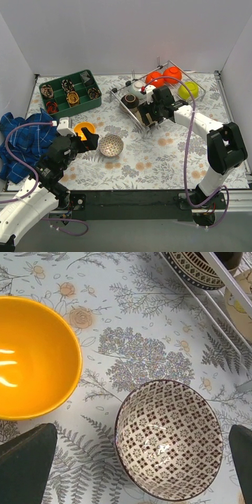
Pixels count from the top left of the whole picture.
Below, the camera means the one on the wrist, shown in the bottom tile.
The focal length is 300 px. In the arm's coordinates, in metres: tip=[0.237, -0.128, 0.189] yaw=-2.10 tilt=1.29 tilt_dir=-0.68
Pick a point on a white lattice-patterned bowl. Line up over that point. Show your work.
White lattice-patterned bowl: at (168, 439)
Spot straight below the gripper: (66, 471)
Gap right in the picture: about 0.106 m
Gap up in the picture: about 0.040 m
Picture right, in the arm's axes = (cos(yaw), sin(yaw)) = (cos(-2.10), sin(-2.10)) = (-0.505, -0.863)
Picture up, in the arm's axes = (-sin(yaw), cos(yaw)) = (0.863, -0.505)
Move = gap right * picture right + gap up * picture up = 0.106 * (-0.505, -0.863) + 0.040 * (0.863, -0.505) = (-0.019, -0.112) m
Goal = tip + move = (0.237, -0.128) + (-0.019, -0.112) = (0.218, -0.240) m
Length of the move = sqrt((-0.019)^2 + (-0.112)^2) = 0.114 m
Lined up to begin with (within 0.02 m)? 0.114 >= 0.02, so no
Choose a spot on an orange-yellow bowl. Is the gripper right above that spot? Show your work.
Orange-yellow bowl: at (9, 355)
Spot straight below the gripper: (66, 471)
Gap right in the picture: about -0.070 m
Gap up in the picture: about 0.099 m
Picture right, in the arm's axes = (cos(yaw), sin(yaw)) = (cos(-2.10), sin(-2.10)) = (-0.505, -0.863)
Picture up, in the arm's axes = (-sin(yaw), cos(yaw)) = (0.863, -0.505)
Move = gap right * picture right + gap up * picture up = -0.070 * (-0.505, -0.863) + 0.099 * (0.863, -0.505) = (0.121, 0.010) m
Goal = tip + move = (0.237, -0.128) + (0.121, 0.010) = (0.358, -0.118) m
Length of the move = sqrt(0.121^2 + 0.010^2) = 0.121 m
Lined up (within 0.02 m)? 0.121 >= 0.02, so no
